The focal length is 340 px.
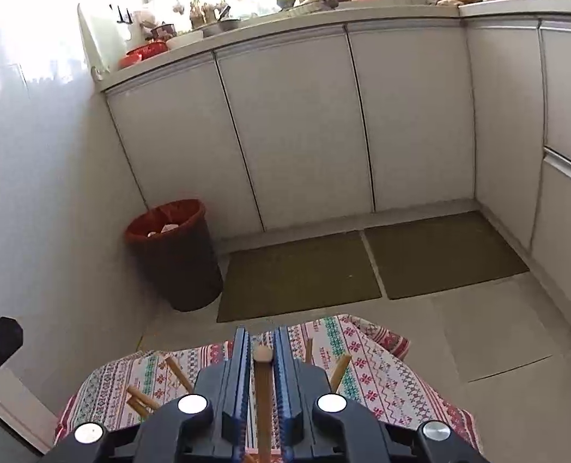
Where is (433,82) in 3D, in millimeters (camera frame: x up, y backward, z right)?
(484, -931, 479)

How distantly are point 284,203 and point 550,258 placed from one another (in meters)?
0.872

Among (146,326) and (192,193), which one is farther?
(192,193)

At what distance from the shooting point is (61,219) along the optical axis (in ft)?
2.278

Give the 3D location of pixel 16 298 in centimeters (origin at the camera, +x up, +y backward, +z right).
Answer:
(-12.3, -49.8, -53.2)

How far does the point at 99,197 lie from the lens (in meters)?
0.877

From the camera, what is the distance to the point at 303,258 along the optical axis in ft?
3.834

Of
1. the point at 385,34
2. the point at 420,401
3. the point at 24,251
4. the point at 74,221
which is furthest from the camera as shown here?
the point at 385,34

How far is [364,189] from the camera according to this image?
113.7 centimetres

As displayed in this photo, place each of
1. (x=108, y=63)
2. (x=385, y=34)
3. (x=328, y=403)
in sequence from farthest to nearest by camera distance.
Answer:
(x=108, y=63)
(x=385, y=34)
(x=328, y=403)

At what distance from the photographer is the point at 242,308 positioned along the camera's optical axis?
100.7cm

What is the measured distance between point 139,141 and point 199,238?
1.355ft

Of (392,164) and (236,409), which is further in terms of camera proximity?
(392,164)

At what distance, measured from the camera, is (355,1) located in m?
1.244

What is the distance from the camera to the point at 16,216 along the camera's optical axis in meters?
0.539

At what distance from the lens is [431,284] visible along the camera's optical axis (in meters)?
0.917

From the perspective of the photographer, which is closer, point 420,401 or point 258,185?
point 420,401

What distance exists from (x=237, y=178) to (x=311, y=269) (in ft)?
1.284

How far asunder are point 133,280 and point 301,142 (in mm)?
696

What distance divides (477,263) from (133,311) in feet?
3.596

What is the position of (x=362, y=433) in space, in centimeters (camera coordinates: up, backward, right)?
(-4.5, -6.4, 1.8)

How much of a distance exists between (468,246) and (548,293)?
33.9 centimetres

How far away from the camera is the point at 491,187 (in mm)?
984
